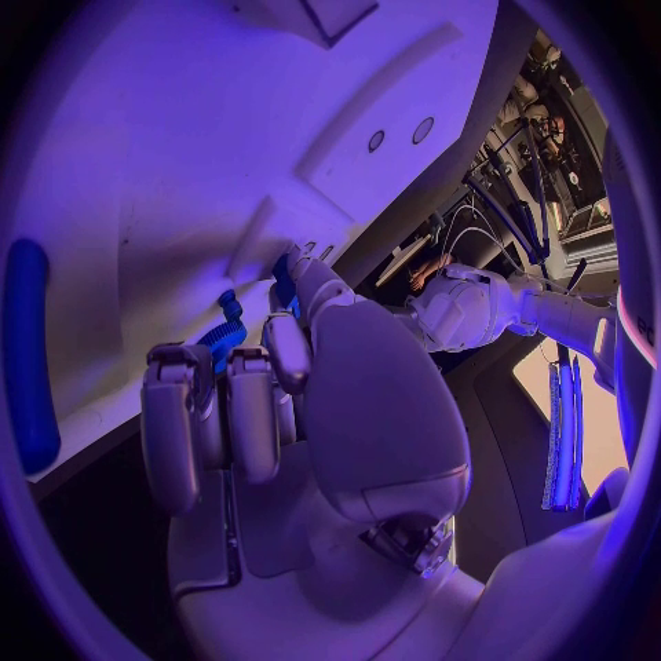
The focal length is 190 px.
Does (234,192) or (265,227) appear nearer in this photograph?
(234,192)

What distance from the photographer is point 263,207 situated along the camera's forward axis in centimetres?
8.3

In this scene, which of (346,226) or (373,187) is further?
(346,226)

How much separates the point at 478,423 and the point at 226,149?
239.8 centimetres

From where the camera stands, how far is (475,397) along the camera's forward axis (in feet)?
5.886

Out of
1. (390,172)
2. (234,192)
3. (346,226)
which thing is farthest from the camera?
(346,226)

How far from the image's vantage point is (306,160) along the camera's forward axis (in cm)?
7.6

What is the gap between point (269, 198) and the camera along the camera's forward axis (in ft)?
0.269

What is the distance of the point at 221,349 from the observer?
0.500 ft

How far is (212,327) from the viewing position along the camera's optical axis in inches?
5.60

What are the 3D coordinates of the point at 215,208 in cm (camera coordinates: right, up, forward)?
(-4.6, 4.1, 6.4)

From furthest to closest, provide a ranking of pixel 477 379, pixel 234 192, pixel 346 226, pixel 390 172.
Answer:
pixel 477 379 > pixel 346 226 > pixel 390 172 > pixel 234 192

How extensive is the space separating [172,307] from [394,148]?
161mm

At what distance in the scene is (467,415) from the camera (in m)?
1.712

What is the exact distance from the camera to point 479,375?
1987 millimetres

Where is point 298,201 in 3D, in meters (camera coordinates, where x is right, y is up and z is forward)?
(-0.015, 0.059, 0.096)

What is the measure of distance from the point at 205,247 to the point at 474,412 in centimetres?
251.5

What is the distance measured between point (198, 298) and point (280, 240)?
59mm

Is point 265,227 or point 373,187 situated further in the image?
point 373,187

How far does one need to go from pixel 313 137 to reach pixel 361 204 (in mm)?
83

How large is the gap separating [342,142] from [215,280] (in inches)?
3.70

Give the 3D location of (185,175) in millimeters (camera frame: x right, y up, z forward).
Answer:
(-47, 42, 44)

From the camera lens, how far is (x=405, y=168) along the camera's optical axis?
0.133 metres
